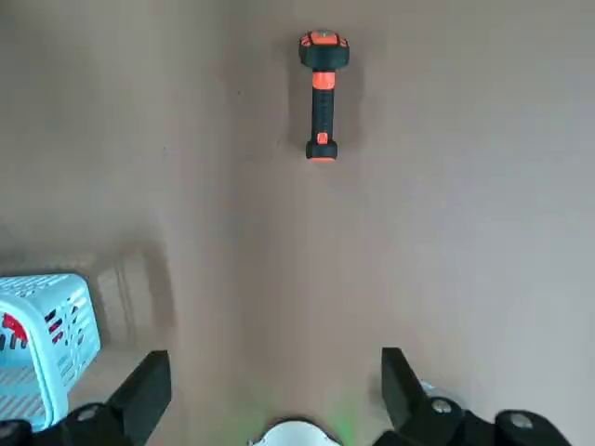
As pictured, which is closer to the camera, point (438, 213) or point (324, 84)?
point (324, 84)

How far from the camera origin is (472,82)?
0.569m

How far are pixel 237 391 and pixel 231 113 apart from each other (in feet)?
1.754

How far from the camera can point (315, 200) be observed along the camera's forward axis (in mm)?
621

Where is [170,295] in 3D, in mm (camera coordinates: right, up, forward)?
(-238, -131, 667)

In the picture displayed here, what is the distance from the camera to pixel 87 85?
57.6 centimetres

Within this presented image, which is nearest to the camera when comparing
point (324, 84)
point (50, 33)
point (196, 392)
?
point (324, 84)

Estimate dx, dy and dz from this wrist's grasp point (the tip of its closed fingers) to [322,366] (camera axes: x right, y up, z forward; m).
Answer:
(0.054, -0.224, 0.548)

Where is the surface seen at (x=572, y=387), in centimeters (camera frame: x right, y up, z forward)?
(54.3, -32.5, 71.0)

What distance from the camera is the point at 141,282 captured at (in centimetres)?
66.1

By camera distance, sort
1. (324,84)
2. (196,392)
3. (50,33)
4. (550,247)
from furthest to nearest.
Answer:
(196,392) → (550,247) → (50,33) → (324,84)

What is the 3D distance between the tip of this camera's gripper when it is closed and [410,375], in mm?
62

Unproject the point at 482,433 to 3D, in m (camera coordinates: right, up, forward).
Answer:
(0.048, -0.054, 0.093)

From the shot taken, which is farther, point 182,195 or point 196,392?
point 196,392

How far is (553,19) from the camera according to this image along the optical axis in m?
0.544

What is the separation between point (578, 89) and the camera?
570 millimetres

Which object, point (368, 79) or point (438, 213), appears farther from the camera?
point (438, 213)

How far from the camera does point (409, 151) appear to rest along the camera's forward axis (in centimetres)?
59.8

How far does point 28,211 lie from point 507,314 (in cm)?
89.0

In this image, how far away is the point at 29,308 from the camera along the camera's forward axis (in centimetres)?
50.5

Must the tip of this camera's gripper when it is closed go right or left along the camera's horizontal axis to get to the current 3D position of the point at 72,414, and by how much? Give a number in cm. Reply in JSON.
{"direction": "left", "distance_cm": 5.1}

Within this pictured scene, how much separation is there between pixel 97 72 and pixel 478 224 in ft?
2.245

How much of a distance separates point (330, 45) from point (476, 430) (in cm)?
48.9

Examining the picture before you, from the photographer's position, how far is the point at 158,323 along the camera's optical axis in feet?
2.239

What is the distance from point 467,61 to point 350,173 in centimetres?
25.0

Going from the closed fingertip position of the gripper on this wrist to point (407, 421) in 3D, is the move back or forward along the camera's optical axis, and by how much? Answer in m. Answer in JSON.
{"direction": "back", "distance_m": 0.060}

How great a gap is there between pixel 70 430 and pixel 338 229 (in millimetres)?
559
